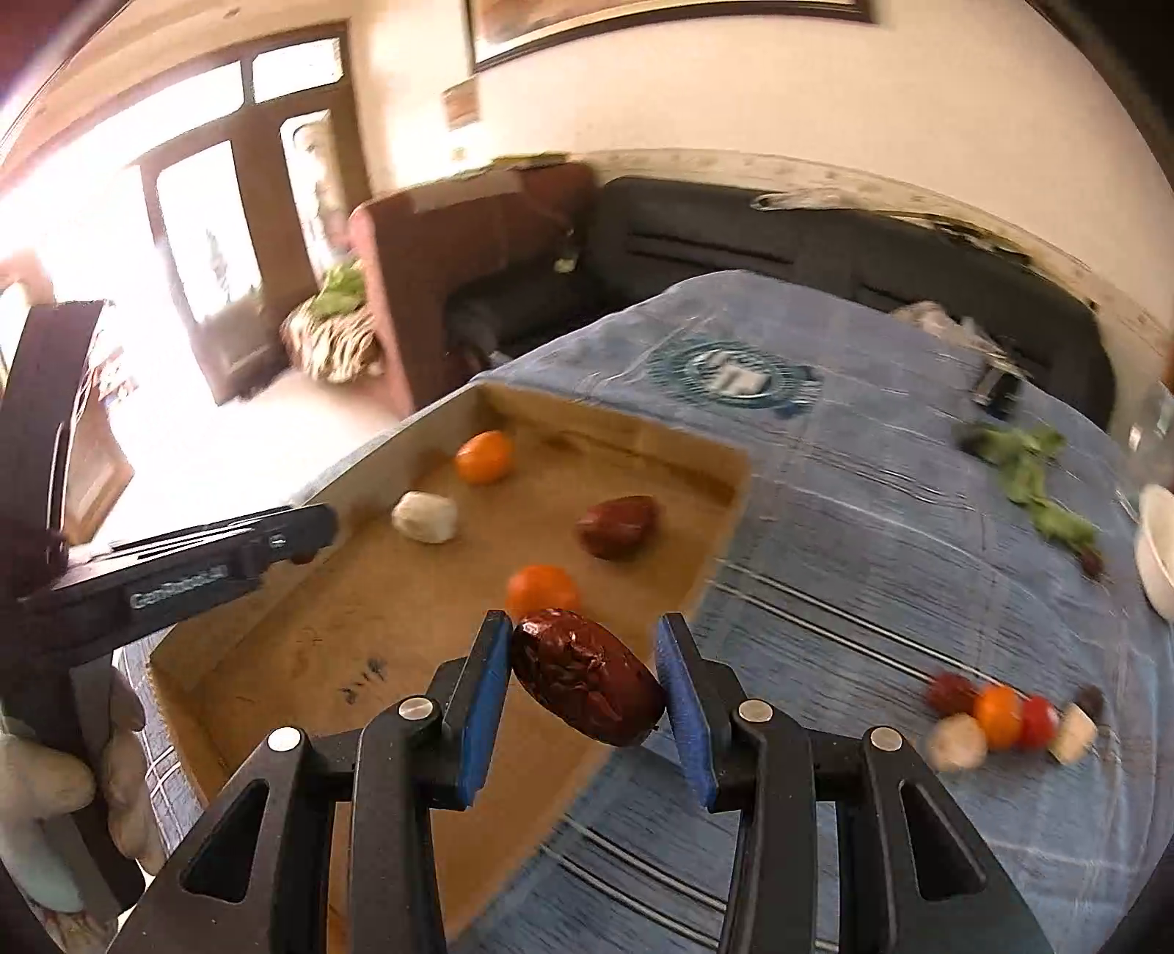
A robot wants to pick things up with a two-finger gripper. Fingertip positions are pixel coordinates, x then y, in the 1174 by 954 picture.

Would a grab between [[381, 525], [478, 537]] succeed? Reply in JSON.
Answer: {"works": true}

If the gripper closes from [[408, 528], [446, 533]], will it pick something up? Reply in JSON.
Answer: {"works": false, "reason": "too_narrow"}

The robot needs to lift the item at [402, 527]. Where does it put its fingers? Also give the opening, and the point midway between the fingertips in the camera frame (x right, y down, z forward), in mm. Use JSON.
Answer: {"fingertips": [[393, 564], [463, 492]], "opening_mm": 63, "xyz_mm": [-86, 12, 248]}

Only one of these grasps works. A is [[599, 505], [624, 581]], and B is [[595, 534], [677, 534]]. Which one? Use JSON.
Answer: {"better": "A", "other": "finger_hits_object"}

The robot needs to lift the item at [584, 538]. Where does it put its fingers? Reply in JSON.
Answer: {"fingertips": [[598, 496], [645, 588]]}

